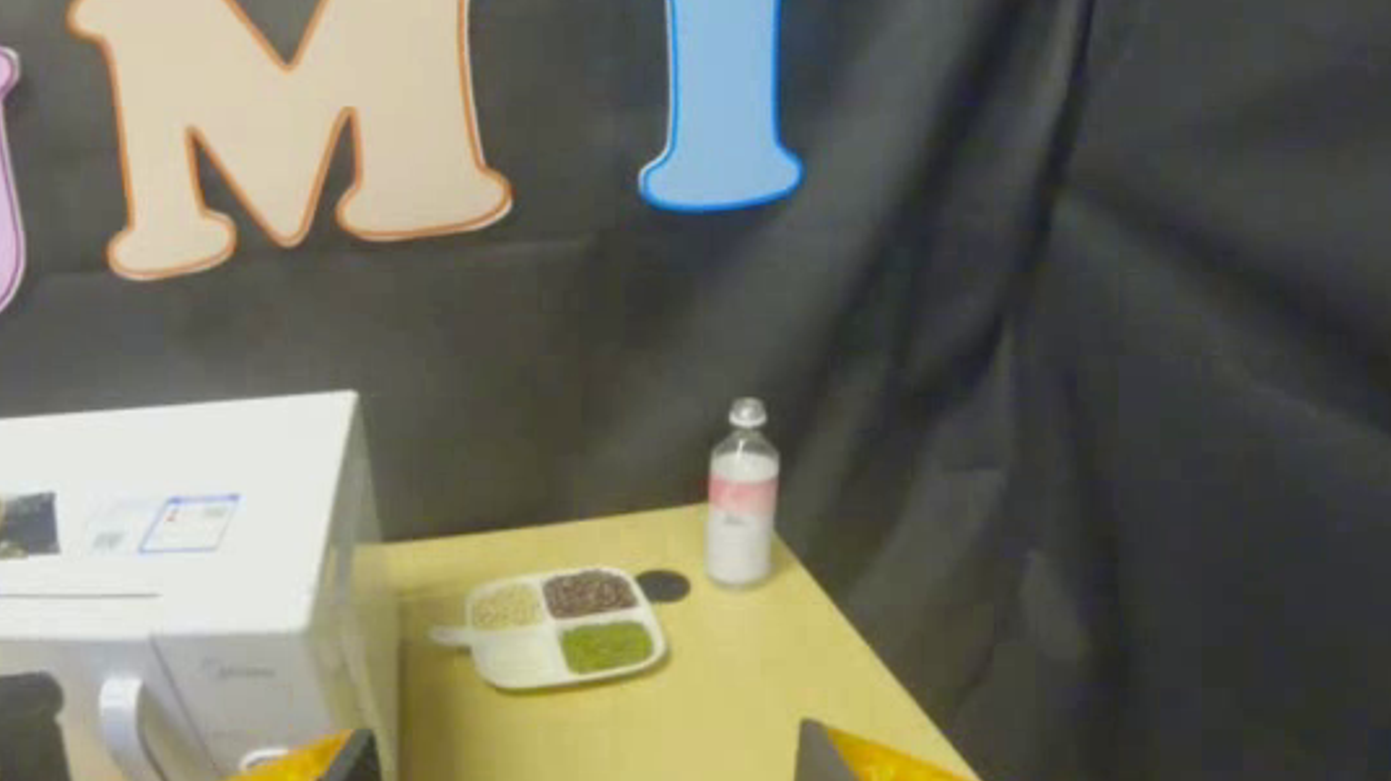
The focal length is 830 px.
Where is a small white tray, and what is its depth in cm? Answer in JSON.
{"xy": [515, 652], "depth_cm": 64.4}
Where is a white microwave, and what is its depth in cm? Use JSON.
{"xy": [203, 613], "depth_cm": 34.4}
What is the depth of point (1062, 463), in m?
0.837
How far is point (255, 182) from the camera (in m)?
0.658
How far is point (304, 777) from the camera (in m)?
0.123
